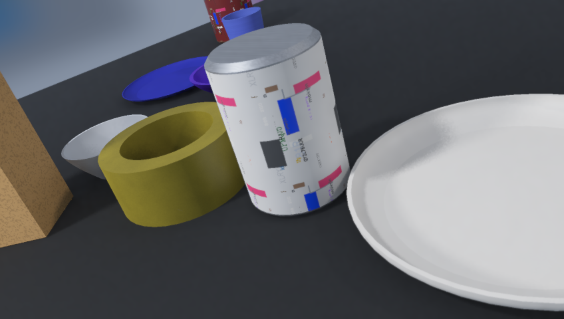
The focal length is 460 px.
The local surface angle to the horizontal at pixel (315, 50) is 90 deg.
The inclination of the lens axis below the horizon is 29 deg.
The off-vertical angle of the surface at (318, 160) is 0 deg.
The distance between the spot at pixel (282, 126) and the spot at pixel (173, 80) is 41.6 cm.
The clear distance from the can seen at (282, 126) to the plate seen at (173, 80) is 25.5 cm.
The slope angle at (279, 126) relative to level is 90 deg.
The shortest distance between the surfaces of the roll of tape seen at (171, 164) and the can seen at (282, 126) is 1.2 cm.
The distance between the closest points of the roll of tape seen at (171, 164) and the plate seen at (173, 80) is 16.3 cm.
